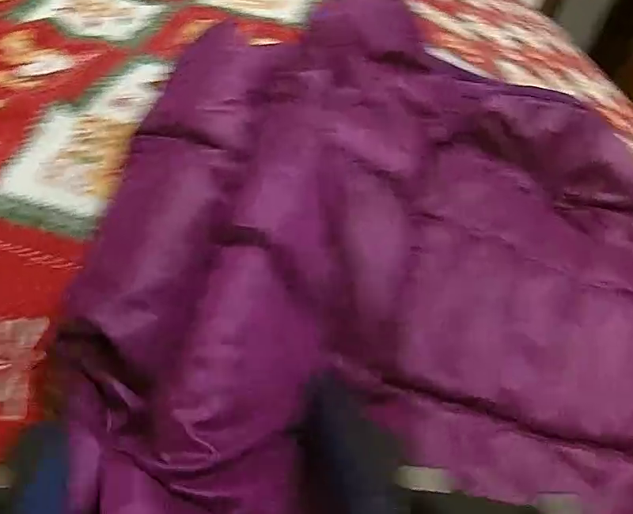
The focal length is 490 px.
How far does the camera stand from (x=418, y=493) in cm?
7.6

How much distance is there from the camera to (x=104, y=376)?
98mm

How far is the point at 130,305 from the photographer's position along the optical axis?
0.333 feet

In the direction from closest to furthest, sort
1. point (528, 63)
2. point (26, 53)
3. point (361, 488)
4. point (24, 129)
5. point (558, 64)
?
point (361, 488)
point (24, 129)
point (26, 53)
point (528, 63)
point (558, 64)

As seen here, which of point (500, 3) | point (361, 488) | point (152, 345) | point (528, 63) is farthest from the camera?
point (500, 3)

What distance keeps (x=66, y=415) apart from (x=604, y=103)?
0.73 m

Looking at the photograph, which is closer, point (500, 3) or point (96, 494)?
point (96, 494)

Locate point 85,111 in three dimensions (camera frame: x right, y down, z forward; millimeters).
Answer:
(-98, -65, 188)

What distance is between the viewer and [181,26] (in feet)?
0.89

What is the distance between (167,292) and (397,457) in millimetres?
62

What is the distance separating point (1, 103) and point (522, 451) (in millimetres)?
236

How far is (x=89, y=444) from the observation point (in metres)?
0.09

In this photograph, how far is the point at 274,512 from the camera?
94 millimetres

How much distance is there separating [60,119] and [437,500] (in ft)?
0.63

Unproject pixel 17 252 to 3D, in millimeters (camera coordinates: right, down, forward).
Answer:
(-91, -1, 129)

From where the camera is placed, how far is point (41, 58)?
8.13 inches

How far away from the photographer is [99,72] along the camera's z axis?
8.34 inches

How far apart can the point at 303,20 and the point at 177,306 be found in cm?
29.9

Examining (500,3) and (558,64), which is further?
(500,3)

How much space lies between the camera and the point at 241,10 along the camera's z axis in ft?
1.04

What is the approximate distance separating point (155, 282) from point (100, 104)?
0.425 ft

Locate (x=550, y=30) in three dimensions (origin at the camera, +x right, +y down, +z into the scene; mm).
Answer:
(492, -435, 820)
